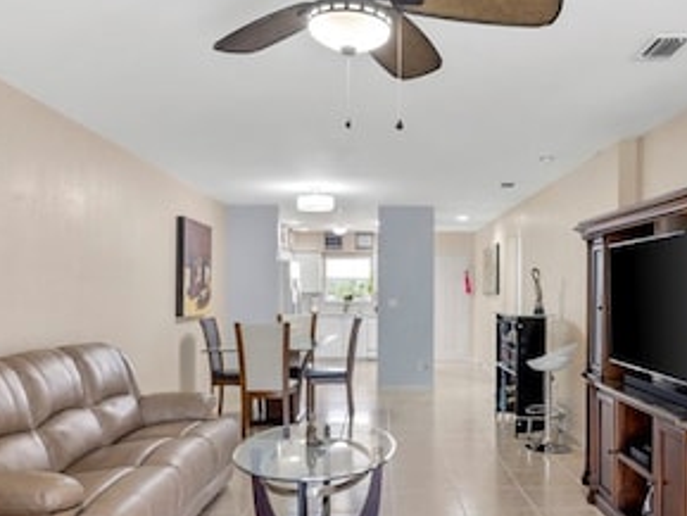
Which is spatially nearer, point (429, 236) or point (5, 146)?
point (5, 146)

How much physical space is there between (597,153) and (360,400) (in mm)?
4286

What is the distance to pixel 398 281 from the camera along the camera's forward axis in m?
8.47

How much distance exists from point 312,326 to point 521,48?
4743 mm

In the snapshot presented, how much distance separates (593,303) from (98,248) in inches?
142

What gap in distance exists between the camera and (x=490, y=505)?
12.6 feet

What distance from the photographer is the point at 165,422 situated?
4293 mm

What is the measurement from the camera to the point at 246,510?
12.9 feet

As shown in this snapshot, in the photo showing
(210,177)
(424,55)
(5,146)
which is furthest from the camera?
(210,177)

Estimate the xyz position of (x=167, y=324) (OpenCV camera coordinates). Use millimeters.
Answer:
(-1713, 696, 6296)

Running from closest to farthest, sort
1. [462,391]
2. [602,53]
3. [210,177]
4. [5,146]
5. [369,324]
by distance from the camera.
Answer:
1. [602,53]
2. [5,146]
3. [210,177]
4. [462,391]
5. [369,324]

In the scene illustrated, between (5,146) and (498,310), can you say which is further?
(498,310)

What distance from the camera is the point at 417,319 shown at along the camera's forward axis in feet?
28.0

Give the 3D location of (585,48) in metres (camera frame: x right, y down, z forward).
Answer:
(1.15, -0.97, 2.84)

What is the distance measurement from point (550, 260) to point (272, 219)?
378 cm

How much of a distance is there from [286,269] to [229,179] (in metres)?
3.77

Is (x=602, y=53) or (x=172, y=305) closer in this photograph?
(x=602, y=53)

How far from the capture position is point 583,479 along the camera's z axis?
13.4 feet

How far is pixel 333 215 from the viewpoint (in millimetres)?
9413

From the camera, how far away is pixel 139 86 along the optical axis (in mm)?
3654

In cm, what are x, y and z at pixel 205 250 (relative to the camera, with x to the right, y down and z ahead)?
(-153, -5, 727)

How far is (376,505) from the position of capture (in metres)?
3.25

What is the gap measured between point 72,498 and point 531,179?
5.04 metres
